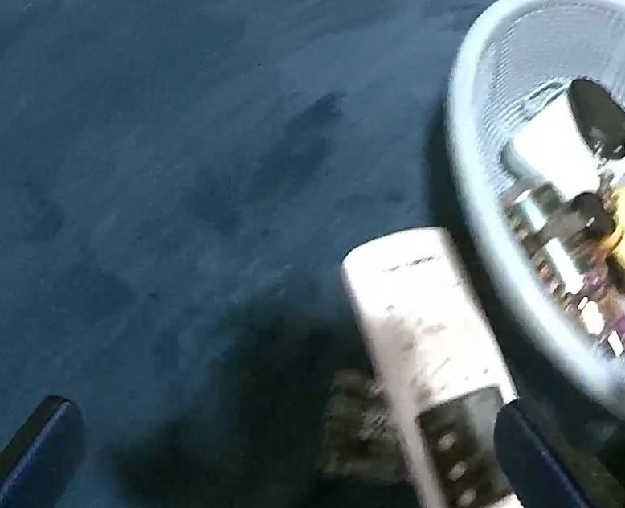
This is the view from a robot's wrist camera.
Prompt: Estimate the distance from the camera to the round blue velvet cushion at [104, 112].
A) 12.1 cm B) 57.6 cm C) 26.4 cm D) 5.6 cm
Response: C) 26.4 cm

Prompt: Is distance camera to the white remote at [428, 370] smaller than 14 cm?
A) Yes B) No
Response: B) No

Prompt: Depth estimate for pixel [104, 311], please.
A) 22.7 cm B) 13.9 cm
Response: A) 22.7 cm

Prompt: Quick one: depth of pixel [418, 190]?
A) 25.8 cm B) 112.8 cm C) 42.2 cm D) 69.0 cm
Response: A) 25.8 cm

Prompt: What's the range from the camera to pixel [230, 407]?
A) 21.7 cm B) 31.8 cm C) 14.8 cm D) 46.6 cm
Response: A) 21.7 cm

